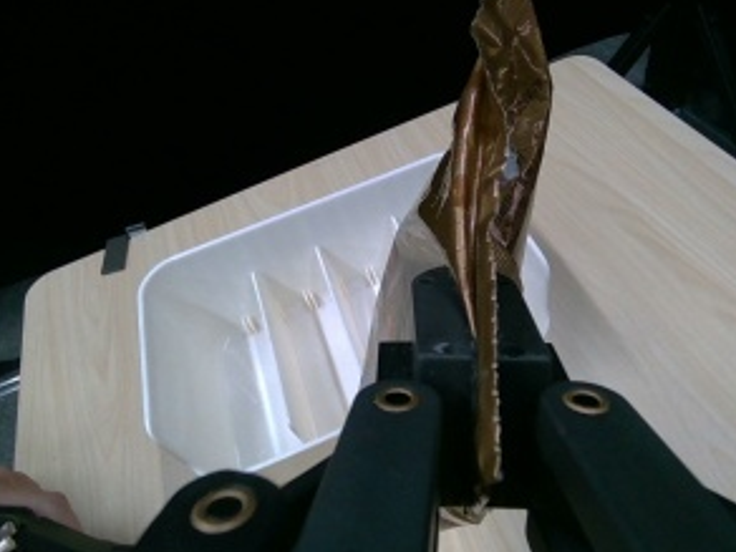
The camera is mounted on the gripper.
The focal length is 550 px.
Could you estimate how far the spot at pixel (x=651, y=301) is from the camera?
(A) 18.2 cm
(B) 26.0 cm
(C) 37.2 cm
(C) 37.2 cm
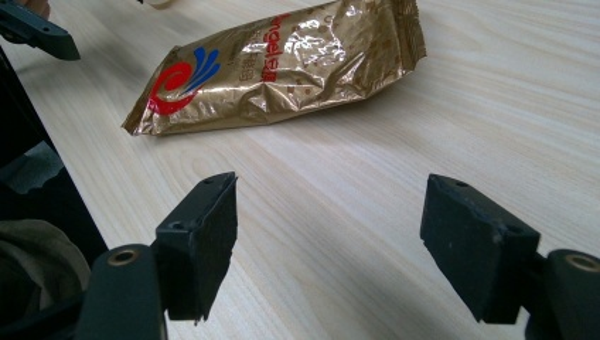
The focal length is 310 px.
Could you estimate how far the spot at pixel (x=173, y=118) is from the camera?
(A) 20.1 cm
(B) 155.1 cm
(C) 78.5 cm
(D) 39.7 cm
(A) 20.1 cm
